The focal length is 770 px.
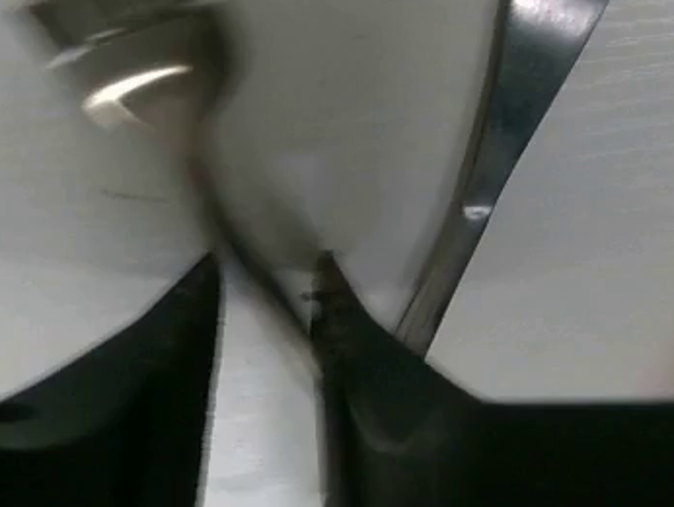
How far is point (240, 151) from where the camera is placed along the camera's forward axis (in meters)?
0.13

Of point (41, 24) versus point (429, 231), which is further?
point (429, 231)

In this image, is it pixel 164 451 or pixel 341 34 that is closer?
pixel 164 451

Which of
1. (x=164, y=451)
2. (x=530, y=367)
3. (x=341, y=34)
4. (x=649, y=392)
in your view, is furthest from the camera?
(x=649, y=392)

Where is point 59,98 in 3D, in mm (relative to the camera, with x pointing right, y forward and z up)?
(-43, 113, 24)

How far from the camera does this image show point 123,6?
4.00 inches

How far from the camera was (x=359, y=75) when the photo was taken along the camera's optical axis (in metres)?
0.12

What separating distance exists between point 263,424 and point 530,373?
0.07m

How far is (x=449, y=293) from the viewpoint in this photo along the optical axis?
16.7 centimetres

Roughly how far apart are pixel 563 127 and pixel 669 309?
74 mm

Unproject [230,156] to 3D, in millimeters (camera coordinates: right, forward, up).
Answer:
(-18, 128, 16)

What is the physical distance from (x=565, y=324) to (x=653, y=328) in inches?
0.94

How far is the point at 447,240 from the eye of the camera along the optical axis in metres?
0.15

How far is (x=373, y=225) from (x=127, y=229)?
1.81 inches

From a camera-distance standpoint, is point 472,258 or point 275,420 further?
point 275,420

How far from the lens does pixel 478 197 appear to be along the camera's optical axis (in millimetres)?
143

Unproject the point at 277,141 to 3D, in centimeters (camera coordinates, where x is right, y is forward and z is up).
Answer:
(-1.0, 12.7, 1.9)

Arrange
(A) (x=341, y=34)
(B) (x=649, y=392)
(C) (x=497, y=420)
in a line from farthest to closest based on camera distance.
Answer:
(B) (x=649, y=392) → (A) (x=341, y=34) → (C) (x=497, y=420)

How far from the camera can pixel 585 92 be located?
12.7 centimetres

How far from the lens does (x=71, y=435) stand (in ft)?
0.21

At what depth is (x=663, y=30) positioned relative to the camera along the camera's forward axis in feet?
0.39

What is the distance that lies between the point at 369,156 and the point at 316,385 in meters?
0.08
